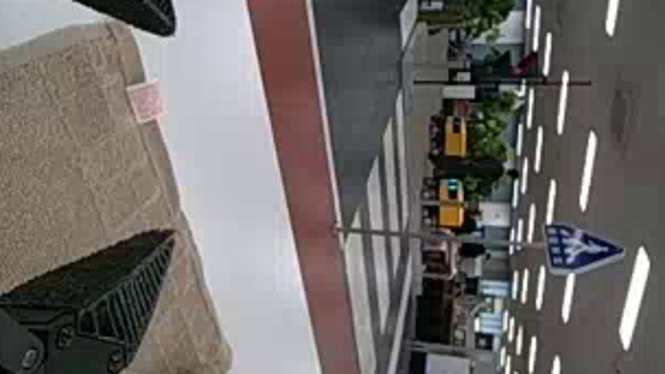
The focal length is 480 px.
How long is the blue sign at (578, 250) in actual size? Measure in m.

I'd say 0.476 m.

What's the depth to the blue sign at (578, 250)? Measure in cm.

316.6 cm or so.

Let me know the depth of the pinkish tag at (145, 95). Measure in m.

0.314 m, roughly.

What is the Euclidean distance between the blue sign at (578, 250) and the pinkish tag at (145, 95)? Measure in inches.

Approximately 133.8 in.

